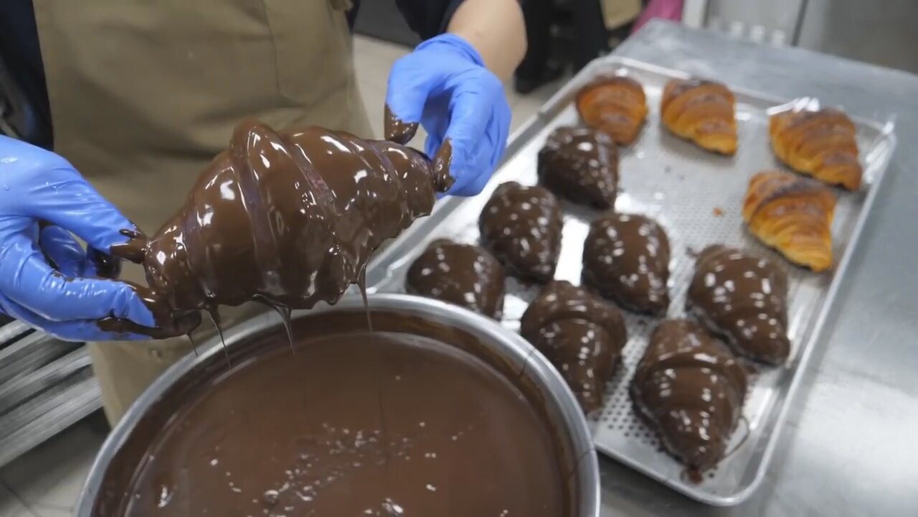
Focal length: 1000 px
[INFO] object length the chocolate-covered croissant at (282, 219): 0.176 m.
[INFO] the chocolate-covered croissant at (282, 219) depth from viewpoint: 0.528 m.
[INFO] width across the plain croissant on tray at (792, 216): 0.074 m.
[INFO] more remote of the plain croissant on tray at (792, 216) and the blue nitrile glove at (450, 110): The plain croissant on tray.
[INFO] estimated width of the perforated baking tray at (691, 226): 0.375 m.
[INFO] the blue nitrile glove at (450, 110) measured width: 0.109 m.
